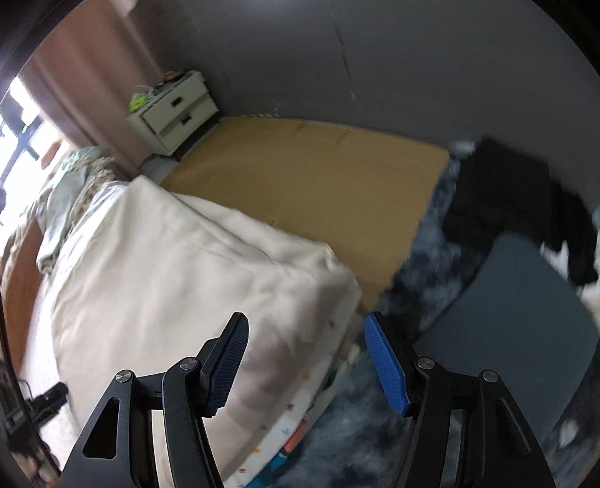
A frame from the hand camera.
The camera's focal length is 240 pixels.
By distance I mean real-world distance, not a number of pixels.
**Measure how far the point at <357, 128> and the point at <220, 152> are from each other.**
69.8 cm

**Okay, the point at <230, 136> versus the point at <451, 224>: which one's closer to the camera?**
the point at <451, 224>

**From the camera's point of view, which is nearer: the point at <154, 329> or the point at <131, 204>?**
the point at <154, 329>

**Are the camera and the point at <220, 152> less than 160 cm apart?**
yes

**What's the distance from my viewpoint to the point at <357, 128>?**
91.5 cm

